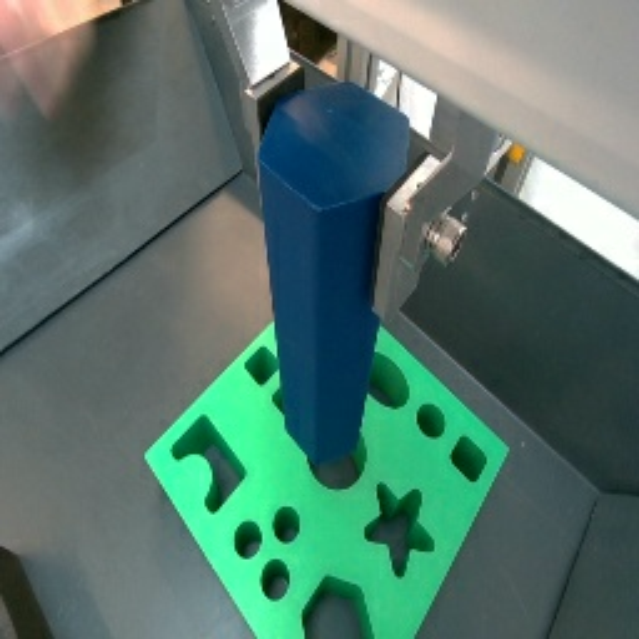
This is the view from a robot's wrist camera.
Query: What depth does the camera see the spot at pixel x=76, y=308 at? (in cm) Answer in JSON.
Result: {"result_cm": 47}
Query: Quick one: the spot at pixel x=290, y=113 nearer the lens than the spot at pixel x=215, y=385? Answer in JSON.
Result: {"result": true}
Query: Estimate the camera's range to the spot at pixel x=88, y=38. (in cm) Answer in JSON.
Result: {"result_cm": 45}
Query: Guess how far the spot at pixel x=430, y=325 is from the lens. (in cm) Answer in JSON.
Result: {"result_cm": 45}
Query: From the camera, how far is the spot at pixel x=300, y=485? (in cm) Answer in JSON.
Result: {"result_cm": 33}
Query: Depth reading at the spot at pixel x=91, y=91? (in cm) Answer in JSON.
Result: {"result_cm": 46}
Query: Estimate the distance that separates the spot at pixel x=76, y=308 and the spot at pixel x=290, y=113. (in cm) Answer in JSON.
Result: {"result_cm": 44}
